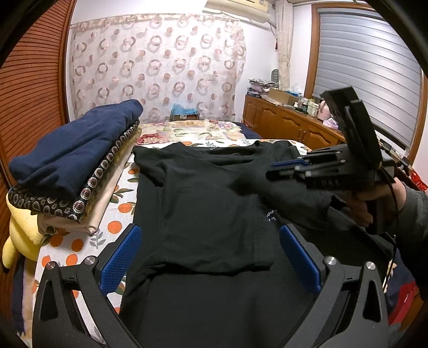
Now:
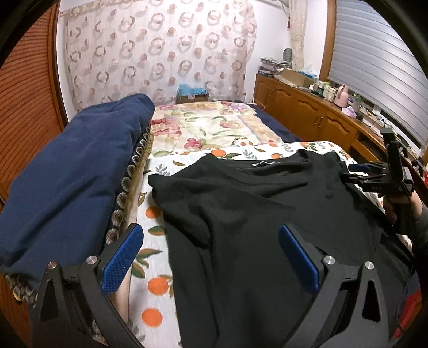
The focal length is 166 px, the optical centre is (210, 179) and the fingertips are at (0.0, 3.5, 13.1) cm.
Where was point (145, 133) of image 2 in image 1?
[135, 124]
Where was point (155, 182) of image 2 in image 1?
[136, 150]
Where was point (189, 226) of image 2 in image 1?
[153, 172]
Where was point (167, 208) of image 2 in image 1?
[141, 163]
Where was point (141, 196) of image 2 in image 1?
[126, 164]
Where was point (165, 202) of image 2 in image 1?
[140, 160]
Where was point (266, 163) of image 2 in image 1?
[221, 148]
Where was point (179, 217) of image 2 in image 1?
[147, 167]
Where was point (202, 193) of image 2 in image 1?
[166, 158]
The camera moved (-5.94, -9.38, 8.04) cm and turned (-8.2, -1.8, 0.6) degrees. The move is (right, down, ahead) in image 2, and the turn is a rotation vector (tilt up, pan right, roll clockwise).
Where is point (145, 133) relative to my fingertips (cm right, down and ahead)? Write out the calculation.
Same point in image 1: (135, 124)
Lens distortion: too large to triangulate
Estimated depth ≈ 21.9 cm
Right of the camera ≈ -9.2 cm
Down from the camera ≈ -6.7 cm
From the fingertips = (right, down, depth) - fingertips = (-9.2, -6.7, 21.9) - (0.0, 3.5, 13.1) = (-9.2, -10.2, 8.8) cm
Would the fingertips close on that exact spot? no
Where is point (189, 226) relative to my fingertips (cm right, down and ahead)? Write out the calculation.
Same point in image 1: (153, 172)
Lens distortion: small
Without the rotation = (153, 172) rotated by (8.2, 1.8, -0.6) degrees = (158, 149)
Shift in y = 149 - 226 = -77 px
Pixels from centre = 149 - 179 = -30 px
Depth = (focal length × move down - pixels from centre × move ahead) / shift = (166 × (-9.38) - (-30) × 8.04) / (-77) = (-1557.08 - (-241.2)) / (-77) = -1315.88 / (-77) = 17.1 cm
Right of the camera ≈ -2.2 cm
Down from the camera ≈ 5.0 cm
From the fingertips = (right, down, depth) - fingertips = (-2.2, 5.0, 17.1) - (0.0, 3.5, 13.1) = (-2.2, 1.5, 4.0) cm
Would the fingertips close on that exact spot? no
